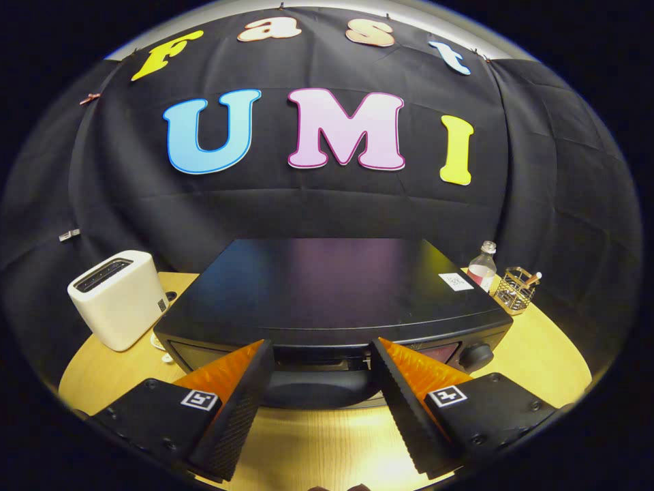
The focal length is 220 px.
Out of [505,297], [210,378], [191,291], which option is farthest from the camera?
[505,297]

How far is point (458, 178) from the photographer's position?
27.26 inches

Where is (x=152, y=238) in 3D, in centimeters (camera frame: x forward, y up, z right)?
(60.3, 3.7, -60.5)

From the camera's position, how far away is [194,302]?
17.5cm

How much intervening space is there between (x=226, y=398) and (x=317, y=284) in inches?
6.15

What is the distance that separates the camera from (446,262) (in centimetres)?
26.8

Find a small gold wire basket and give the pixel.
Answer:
(516, 290)

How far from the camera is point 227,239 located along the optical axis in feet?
2.167

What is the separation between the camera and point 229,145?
0.551m

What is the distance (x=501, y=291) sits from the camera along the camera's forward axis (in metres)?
0.451

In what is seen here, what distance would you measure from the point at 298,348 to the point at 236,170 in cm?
61.3

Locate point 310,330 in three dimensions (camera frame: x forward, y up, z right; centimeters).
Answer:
(15.4, -7.2, -1.2)

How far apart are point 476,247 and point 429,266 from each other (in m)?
0.781

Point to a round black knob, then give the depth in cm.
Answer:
(477, 355), 15.1 cm

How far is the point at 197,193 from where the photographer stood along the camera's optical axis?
58.7cm

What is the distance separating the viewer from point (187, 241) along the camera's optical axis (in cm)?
63.6

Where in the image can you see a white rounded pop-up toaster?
(117,307)

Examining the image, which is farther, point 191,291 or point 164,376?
point 164,376

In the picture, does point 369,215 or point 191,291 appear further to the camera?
point 369,215

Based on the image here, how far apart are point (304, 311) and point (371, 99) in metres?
0.722

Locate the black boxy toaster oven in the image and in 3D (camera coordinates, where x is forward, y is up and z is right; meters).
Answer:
[326,286], at (0.212, -0.045, 0.000)
